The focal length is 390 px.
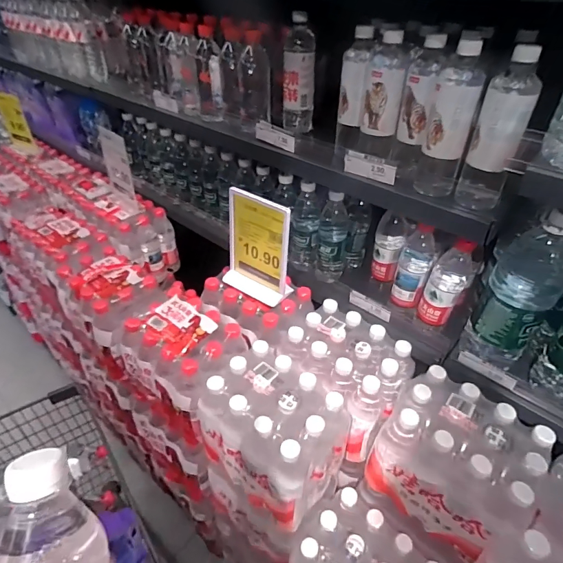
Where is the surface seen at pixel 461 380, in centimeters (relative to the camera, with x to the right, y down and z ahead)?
(33.0, 18.2, 71.8)

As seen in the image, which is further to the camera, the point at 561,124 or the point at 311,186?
the point at 311,186

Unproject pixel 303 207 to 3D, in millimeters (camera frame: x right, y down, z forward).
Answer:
(51, -168, 890)

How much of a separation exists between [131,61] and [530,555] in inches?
51.41

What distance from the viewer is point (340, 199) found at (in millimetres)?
821

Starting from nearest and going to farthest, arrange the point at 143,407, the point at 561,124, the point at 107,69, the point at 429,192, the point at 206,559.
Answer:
the point at 561,124 → the point at 429,192 → the point at 143,407 → the point at 107,69 → the point at 206,559

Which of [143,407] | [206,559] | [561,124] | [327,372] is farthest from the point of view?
[206,559]

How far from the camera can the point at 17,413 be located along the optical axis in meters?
1.076

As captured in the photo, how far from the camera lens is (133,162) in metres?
1.347

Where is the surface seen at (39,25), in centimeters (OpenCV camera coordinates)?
(-80.5, -85.1, 130.4)

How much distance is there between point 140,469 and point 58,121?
4.686ft

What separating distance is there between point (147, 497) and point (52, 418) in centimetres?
55.1

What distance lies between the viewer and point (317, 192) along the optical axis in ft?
2.864

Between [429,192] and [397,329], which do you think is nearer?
[429,192]

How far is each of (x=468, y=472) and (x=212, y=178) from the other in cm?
88.1

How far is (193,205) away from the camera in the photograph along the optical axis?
47.59 inches

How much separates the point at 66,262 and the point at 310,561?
2.935ft

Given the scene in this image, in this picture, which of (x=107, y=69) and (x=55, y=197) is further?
(x=55, y=197)

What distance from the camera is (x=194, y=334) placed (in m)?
0.819

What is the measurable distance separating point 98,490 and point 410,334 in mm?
1011

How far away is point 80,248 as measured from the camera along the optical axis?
3.504 ft

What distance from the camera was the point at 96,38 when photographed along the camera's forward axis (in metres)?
1.198

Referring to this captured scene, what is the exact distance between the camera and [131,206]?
121.1 centimetres
